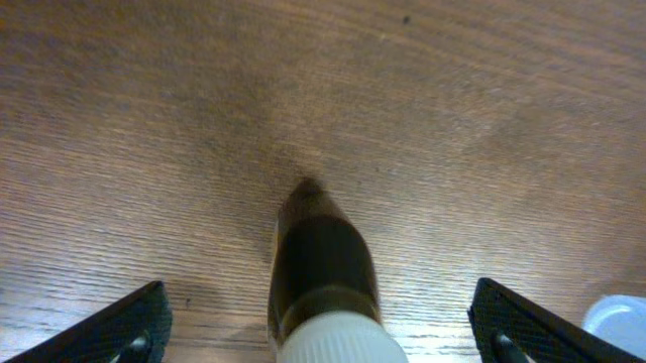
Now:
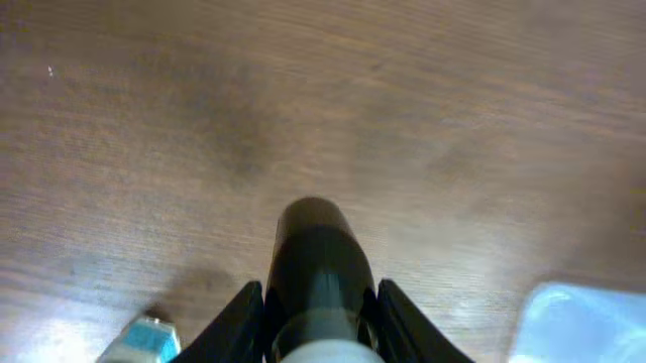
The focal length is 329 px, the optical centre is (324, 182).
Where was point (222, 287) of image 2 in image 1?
[205, 303]
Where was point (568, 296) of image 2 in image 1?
[627, 307]
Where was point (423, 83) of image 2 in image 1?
[464, 42]
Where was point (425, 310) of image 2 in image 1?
[459, 327]
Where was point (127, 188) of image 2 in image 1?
[78, 175]
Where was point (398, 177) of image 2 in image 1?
[430, 163]
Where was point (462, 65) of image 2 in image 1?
[512, 20]
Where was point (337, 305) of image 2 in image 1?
on the gripper
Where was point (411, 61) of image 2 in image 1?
[449, 13]
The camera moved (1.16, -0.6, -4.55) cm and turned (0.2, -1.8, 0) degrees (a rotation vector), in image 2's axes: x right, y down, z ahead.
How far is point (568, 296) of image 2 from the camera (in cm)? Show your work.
Match in image 1: (627, 307)
Lens distortion: small
Corrected for the turn = (627, 307) rotated by (-0.2, 1.8, 0) degrees = (647, 312)
Disparity in x = 647 - 568 = 79 px
Pixels from centre = 647 - 324 = 323 px
Depth = (focal length · move right - pixels from centre · move ahead) / disparity = (329 · 1.16 - 323 · (-4.55)) / 79 = (381.64 - (-1469.65)) / 79 = 1851.29 / 79 = 23.4 cm
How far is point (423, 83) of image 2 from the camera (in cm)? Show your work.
Match in image 1: (464, 42)
Lens distortion: small
Corrected for the turn = (464, 42) rotated by (-0.2, 1.8, 0) degrees = (476, 41)
Disparity in x = 476 - 423 = 53 px
Pixels from centre = 476 - 324 = 152 px
Depth = (focal length · move right - pixels from centre · move ahead) / disparity = (329 · 1.16 - 152 · (-4.55)) / 53 = (381.64 - (-691.6)) / 53 = 1073.24 / 53 = 20.2 cm
